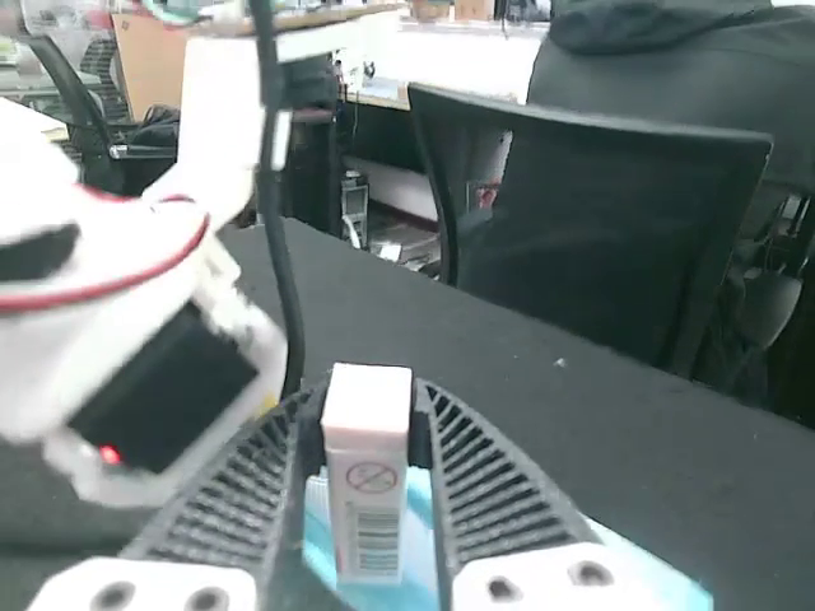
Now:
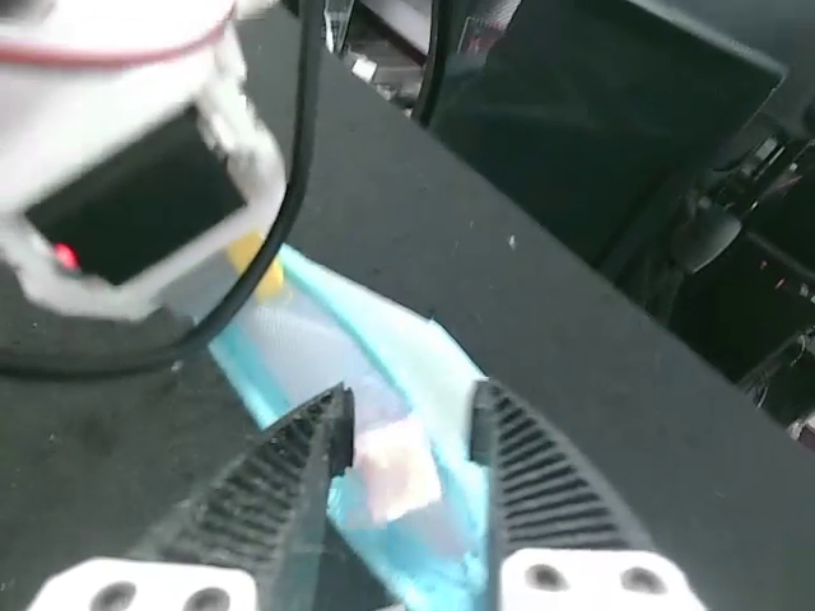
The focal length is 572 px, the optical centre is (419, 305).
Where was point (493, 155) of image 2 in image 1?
[525, 290]
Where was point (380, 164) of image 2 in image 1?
[414, 325]
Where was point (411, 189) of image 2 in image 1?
[448, 339]
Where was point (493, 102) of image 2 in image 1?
[510, 243]
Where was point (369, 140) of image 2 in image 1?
[400, 307]
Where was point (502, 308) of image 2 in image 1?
[567, 430]
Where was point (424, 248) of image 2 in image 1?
[473, 391]
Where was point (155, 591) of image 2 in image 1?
on the gripper
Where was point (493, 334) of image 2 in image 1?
[564, 458]
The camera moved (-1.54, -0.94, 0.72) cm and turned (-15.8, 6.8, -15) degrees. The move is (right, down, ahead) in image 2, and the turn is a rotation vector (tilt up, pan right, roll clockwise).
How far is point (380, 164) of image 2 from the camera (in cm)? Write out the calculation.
In image 1: (414, 325)
Lens distortion: small
With the camera's turn undone = (414, 325) rotated by (15.8, -6.8, 15) degrees = (361, 154)
Shift in x = 361 - 380 = -19 px
Pixels from centre = 361 - 419 = -58 px
Depth = (focal length × move right - pixels from centre × move ahead) / shift = (572 × (-1.54) - (-58) × 0.72) / (-19) = (-880.88 - (-41.76)) / (-19) = -839.12 / (-19) = 44.2 cm
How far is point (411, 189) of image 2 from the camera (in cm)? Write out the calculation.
In image 1: (448, 339)
Lens distortion: small
With the camera's turn undone = (448, 339) rotated by (15.8, -6.8, 15) degrees = (391, 178)
Shift in x = 391 - 411 = -20 px
Pixels from centre = 391 - 419 = -28 px
Depth = (focal length × move right - pixels from centre × move ahead) / shift = (572 × (-1.54) - (-28) × 0.72) / (-20) = (-880.88 - (-20.16)) / (-20) = -860.72 / (-20) = 43.0 cm
